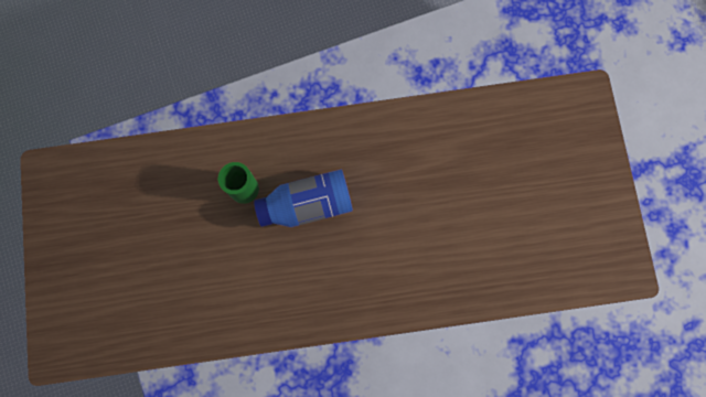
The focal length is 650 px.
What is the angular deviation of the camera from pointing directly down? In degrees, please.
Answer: 12°
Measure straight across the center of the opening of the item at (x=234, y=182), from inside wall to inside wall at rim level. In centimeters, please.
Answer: 2.7 cm
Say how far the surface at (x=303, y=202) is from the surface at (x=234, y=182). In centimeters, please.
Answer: 9.6 cm
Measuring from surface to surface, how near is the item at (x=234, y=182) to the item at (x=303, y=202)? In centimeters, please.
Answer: 0.7 cm
